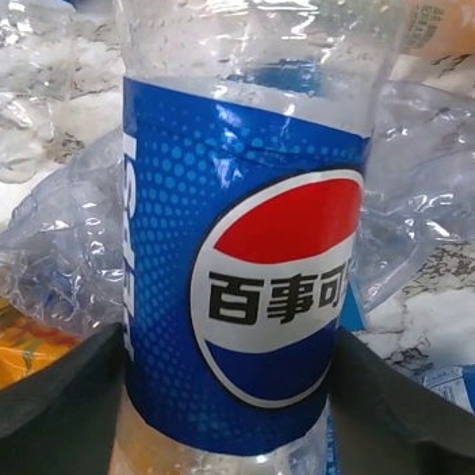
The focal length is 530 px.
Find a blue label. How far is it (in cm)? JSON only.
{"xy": [242, 195], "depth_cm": 9.4}
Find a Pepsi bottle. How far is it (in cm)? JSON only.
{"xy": [259, 43], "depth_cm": 9.2}
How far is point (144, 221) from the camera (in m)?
0.103
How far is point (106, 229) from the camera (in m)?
0.173
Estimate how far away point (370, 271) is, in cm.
17.2
